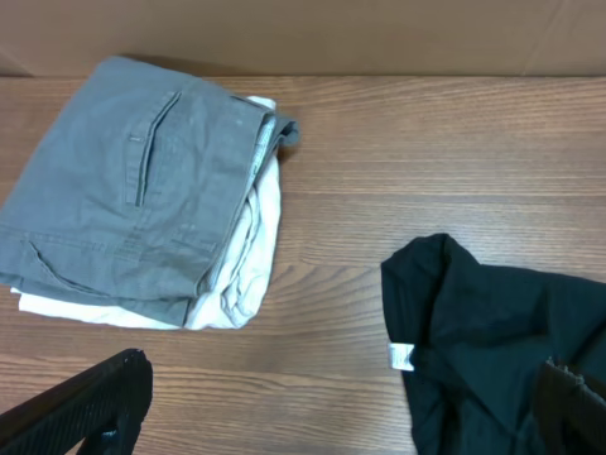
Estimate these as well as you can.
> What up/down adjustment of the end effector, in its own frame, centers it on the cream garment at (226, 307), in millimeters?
202 mm down
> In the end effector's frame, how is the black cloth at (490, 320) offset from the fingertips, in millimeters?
153 mm to the right, 205 mm down, 275 mm forward
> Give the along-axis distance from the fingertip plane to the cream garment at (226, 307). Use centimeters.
29.2 cm
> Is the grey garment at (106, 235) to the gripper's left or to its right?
left
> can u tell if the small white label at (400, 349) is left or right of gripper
right
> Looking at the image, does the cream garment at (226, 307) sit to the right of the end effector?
nope
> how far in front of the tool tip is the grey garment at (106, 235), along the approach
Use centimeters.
27.9 cm
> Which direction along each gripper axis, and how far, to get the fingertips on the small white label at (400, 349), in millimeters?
60 mm to the right, 239 mm down, 269 mm forward
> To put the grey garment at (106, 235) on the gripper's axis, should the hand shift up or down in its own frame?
down
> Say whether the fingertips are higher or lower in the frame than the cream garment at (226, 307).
lower
